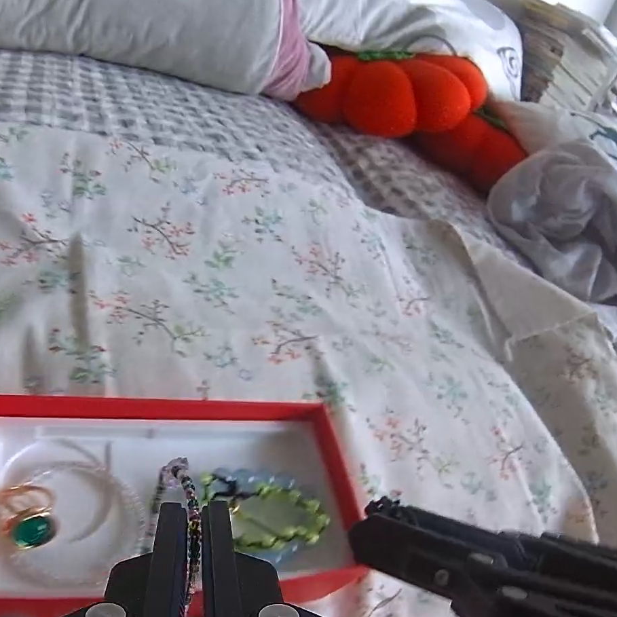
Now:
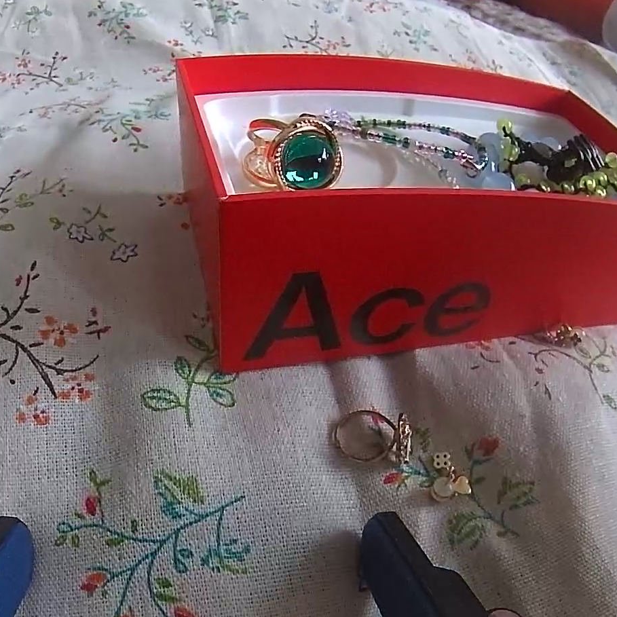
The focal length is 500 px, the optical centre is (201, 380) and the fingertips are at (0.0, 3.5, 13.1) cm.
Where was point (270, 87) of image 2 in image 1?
[39, 415]
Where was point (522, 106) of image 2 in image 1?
[269, 419]
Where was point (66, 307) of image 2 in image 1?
out of view
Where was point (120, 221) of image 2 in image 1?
out of view
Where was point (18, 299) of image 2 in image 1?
out of view
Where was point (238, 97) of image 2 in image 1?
[11, 424]
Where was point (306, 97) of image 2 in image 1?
[66, 427]
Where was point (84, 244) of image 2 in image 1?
out of view
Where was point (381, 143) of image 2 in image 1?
[108, 479]
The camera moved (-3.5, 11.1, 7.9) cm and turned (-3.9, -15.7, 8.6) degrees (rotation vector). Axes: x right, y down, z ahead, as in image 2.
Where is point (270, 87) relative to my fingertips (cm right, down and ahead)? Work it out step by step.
Match in image 1: (39, 415)
Lens distortion: too large to triangulate
Depth by eye ≈ 15.5 cm
Right of the camera ≈ 2.5 cm
Down from the camera ≈ -10.5 cm
Offset = (right, down, depth) - fingertips = (2.5, -10.5, 15.5) - (0.0, 3.5, 13.1) = (2.5, -14.0, 2.4) cm
Between the fingers? no
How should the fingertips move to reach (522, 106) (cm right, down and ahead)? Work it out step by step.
Match in image 1: (269, 419)
Lens distortion: too large to triangulate
Depth by eye ≈ 15.8 cm
Right of the camera ≈ 13.9 cm
Down from the camera ≈ -11.9 cm
Offset = (right, down, depth) - fingertips = (13.9, -11.9, 15.8) - (0.0, 3.5, 13.1) = (13.9, -15.4, 2.7) cm
Between the fingers? no
